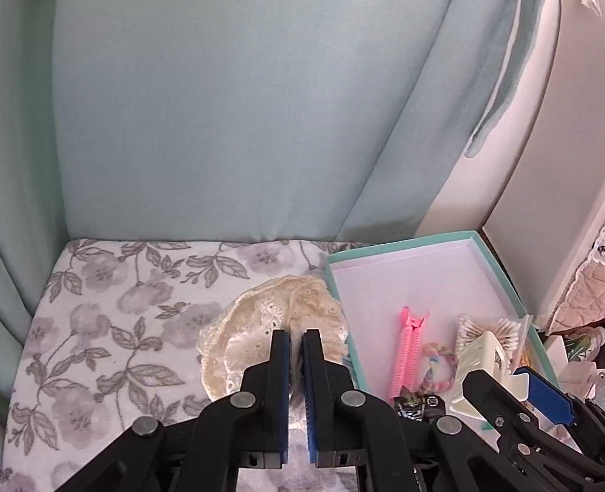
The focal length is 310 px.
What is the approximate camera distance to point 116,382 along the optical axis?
25.7cm

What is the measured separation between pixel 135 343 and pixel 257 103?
28.4 cm

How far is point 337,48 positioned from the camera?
9.69 inches

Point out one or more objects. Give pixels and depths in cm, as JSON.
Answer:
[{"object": "floral cloth", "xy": [114, 316], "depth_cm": 31.3}]

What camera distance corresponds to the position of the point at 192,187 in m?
0.35

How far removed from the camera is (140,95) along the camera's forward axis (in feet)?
0.82

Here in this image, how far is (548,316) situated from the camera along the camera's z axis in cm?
31.7

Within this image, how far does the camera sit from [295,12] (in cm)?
22.2

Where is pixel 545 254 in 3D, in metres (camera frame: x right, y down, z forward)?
(0.322, 0.007, 0.321)

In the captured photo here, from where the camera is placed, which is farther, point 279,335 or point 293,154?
point 293,154

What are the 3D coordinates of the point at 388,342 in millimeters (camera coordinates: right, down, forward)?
(95, 106, 325)

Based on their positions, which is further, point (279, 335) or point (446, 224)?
point (446, 224)

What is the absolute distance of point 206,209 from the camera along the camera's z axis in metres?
0.38

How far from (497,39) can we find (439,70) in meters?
0.09

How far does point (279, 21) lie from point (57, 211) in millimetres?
367

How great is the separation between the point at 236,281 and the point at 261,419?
1.040ft

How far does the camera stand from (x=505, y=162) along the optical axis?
40.0cm

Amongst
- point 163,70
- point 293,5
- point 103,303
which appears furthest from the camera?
point 103,303
